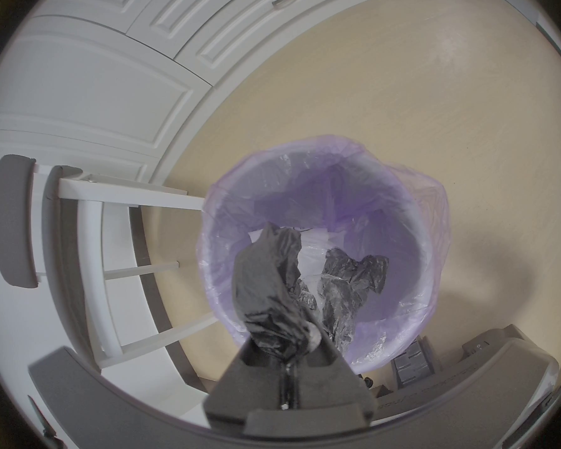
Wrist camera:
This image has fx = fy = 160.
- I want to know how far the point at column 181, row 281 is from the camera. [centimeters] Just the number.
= 67.6
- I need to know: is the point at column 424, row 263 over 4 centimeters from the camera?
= yep
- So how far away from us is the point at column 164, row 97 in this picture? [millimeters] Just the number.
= 400
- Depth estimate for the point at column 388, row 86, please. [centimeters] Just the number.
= 27.0
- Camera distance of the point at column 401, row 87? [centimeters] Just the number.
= 25.5
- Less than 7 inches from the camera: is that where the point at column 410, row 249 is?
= yep
